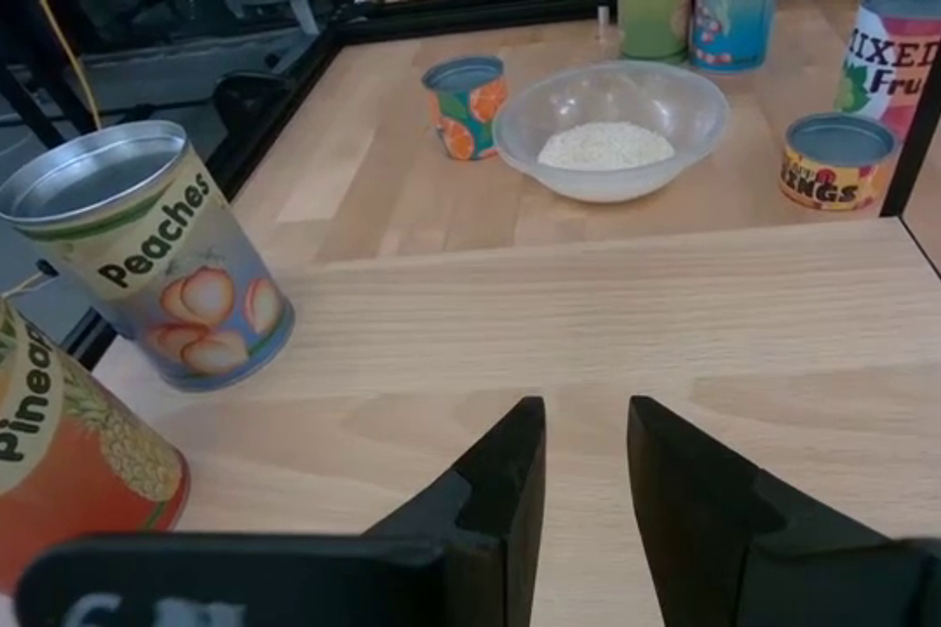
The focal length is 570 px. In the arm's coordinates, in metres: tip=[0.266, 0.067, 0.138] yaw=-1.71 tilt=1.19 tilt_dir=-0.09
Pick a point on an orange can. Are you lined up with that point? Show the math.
Orange can: at (79, 472)
Spot straight below the gripper: (604, 609)
Error right in the image ≈ -0.161 m
Error up in the image ≈ 0.030 m
Image right, in the arm's axes = (cos(yaw), sin(yaw)) = (cos(-1.71), sin(-1.71)) = (-0.139, -0.990)
Image up, in the arm's axes = (-sin(yaw), cos(yaw)) = (0.990, -0.139)
Move = error right × image right + error up × image up = -0.161 × (-0.139, -0.990) + 0.030 × (0.990, -0.139) = (0.052, 0.155) m
Goal = tip + move = (0.266, 0.067) + (0.052, 0.155) = (0.318, 0.222) m
Length of the move = √(0.052² + 0.155²) = 0.163 m
Lined up (within 0.02 m)? 0.163 ≥ 0.02, so no
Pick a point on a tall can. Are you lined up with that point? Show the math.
Tall can: at (117, 206)
Spot straight below the gripper: (604, 609)
Error right in the image ≈ -0.155 m
Error up in the image ≈ 0.103 m
Image right, in the arm's axes = (cos(yaw), sin(yaw)) = (cos(-1.71), sin(-1.71)) = (-0.139, -0.990)
Image up, in the arm's axes = (-sin(yaw), cos(yaw)) = (0.990, -0.139)
Move = error right × image right + error up × image up = -0.155 × (-0.139, -0.990) + 0.103 × (0.990, -0.139) = (0.124, 0.139) m
Goal = tip + move = (0.266, 0.067) + (0.124, 0.139) = (0.390, 0.206) m
Length of the move = √(0.124² + 0.139²) = 0.186 m
Lined up (within 0.02 m)? 0.186 ≥ 0.02, so no
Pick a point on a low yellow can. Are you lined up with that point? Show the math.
Low yellow can: at (842, 145)
Spot straight below the gripper: (604, 609)
Error right in the image ≈ 0.175 m
Error up in the image ≈ 0.266 m
Image right, in the arm's axes = (cos(yaw), sin(yaw)) = (cos(-1.71), sin(-1.71)) = (-0.139, -0.990)
Image up, in the arm's axes = (-sin(yaw), cos(yaw)) = (0.990, -0.139)
Move = error right × image right + error up × image up = 0.175 × (-0.139, -0.990) + 0.266 × (0.990, -0.139) = (0.239, -0.210) m
Goal = tip + move = (0.266, 0.067) + (0.239, -0.210) = (0.505, -0.143) m
Length of the move = √(0.239² + (-0.210)²) = 0.318 m
Lined up (within 0.02 m)? 0.318 ≥ 0.02, so no
